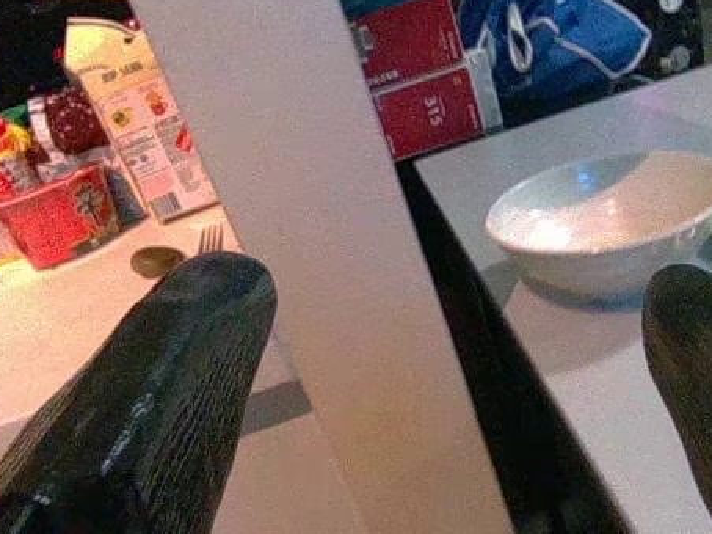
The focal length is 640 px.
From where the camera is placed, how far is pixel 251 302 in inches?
3.73

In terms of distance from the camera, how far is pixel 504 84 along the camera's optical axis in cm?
89.8

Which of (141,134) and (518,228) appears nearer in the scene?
(518,228)

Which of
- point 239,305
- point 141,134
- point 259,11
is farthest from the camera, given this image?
point 141,134

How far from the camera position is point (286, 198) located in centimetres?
34.0

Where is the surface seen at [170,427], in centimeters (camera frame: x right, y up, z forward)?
(-1.9, -1.6, 6.8)

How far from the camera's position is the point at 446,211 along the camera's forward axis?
0.657 m

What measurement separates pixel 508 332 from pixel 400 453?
0.349 feet

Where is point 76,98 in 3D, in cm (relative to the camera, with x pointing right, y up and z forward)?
(-31.5, 19.1, 73.6)

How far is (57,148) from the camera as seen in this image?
742 mm

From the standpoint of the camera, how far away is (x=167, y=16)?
306 mm

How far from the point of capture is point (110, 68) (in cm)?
63.3

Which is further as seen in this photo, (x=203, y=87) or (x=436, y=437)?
(x=436, y=437)

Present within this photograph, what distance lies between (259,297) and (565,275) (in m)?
0.329

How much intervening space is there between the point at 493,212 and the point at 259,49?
0.207 meters

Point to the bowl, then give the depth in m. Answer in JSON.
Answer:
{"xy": [607, 215], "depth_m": 0.443}

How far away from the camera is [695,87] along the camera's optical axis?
753 mm

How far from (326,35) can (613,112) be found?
0.575 meters
